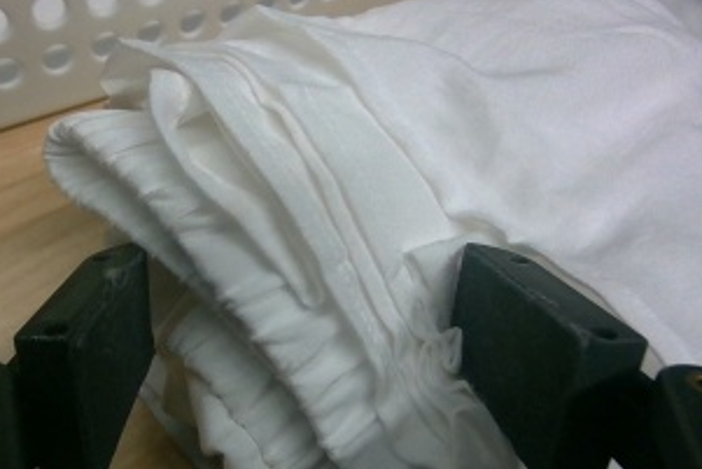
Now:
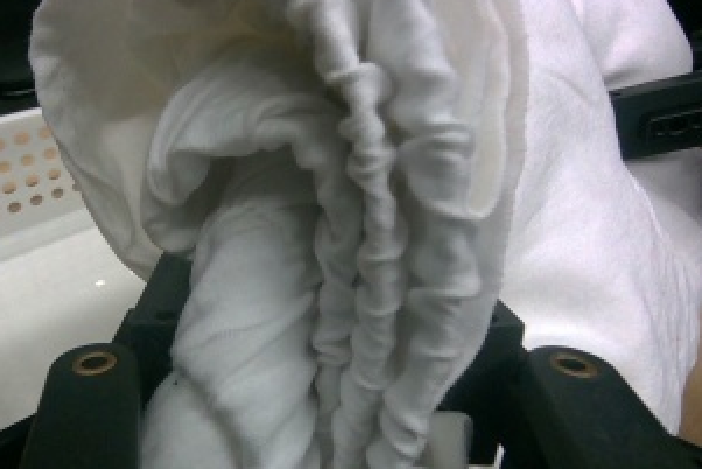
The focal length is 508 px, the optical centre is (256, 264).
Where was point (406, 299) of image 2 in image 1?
moved
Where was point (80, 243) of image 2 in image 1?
out of view
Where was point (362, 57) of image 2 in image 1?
moved
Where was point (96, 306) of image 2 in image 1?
out of view
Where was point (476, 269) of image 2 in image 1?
moved
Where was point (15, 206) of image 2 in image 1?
out of view
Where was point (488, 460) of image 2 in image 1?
on the gripper
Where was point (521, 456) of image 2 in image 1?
on the gripper
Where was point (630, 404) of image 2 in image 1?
on the gripper
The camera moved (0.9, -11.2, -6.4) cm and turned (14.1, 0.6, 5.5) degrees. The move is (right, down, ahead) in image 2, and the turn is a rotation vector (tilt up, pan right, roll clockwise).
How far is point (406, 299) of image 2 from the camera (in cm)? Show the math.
Same point in image 1: it moved, so can't triangulate
Depth by eye ≈ 6.3 cm
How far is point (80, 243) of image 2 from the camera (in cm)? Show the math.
Same point in image 1: out of view, so can't triangulate
Depth by eye ≈ 34.7 cm
